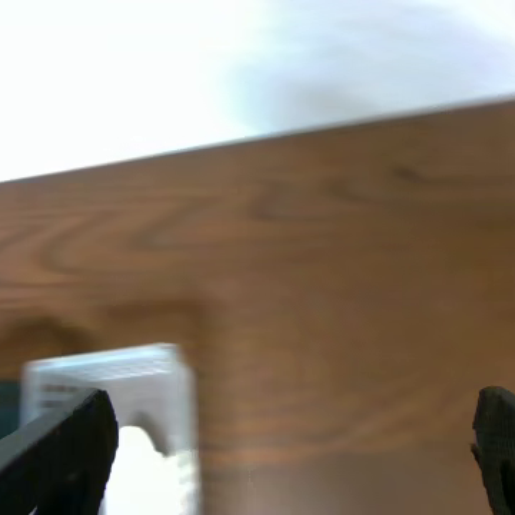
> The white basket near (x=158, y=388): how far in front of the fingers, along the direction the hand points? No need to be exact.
0.29 meters.
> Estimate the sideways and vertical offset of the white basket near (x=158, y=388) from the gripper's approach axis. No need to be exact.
Left by 0.13 meters; down by 0.24 meters.
